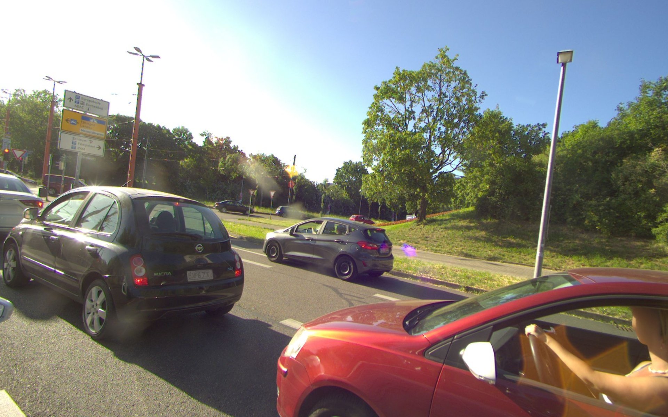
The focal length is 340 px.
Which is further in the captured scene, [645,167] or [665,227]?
[645,167]

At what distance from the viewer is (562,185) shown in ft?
61.0

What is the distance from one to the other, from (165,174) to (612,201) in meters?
66.4

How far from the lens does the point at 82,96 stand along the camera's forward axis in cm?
1987

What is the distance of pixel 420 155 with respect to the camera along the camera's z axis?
71.5 feet

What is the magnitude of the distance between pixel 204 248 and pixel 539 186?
21.1 m

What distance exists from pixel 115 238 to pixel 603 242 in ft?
63.8

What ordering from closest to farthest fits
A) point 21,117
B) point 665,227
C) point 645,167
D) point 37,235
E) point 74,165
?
point 37,235 < point 665,227 < point 645,167 < point 74,165 < point 21,117

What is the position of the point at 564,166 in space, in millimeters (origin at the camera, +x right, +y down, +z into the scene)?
(12745, -2760, 19075)

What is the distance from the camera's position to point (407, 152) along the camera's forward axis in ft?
63.3

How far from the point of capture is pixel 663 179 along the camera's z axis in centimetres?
1607

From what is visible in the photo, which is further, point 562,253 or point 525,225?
point 525,225

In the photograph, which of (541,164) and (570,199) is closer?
(570,199)

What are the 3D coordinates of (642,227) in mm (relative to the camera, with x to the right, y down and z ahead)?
(14340, 412, 16068)

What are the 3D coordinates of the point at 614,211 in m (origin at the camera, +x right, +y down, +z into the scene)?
(13.56, -0.29, 16.69)

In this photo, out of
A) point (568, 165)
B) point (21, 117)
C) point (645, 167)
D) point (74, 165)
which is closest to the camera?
point (645, 167)

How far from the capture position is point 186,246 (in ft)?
12.2

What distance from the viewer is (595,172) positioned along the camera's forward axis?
19.1m

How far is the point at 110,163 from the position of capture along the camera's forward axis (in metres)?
62.0

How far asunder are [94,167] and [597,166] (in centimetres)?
7591

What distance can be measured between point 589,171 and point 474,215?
6566mm

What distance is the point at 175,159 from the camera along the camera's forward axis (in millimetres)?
65780

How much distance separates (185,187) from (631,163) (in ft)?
229
